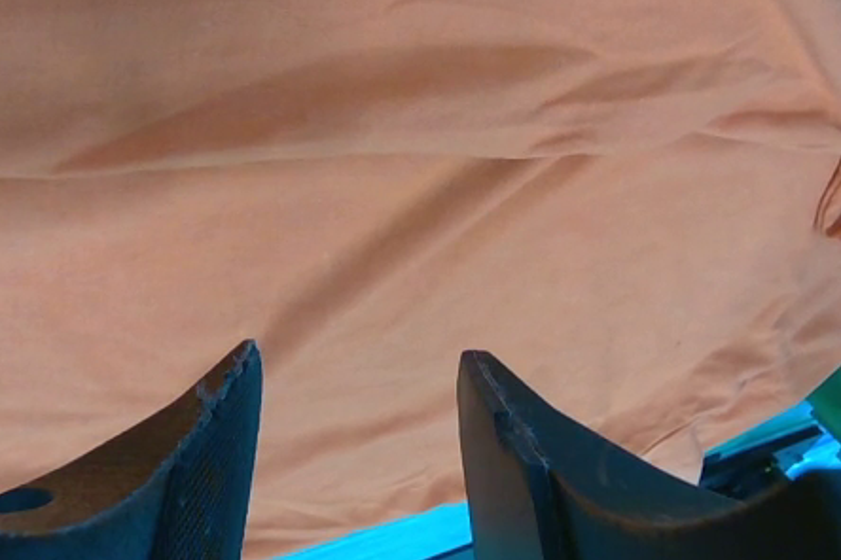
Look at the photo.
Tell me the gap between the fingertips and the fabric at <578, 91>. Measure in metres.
0.114 m.

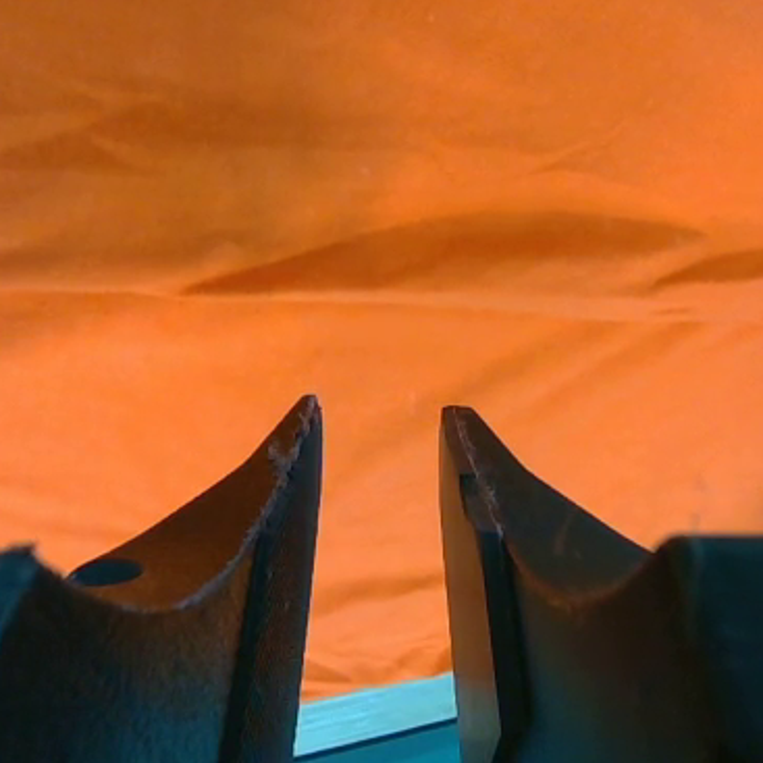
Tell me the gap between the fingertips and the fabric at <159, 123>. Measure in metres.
0.065 m.

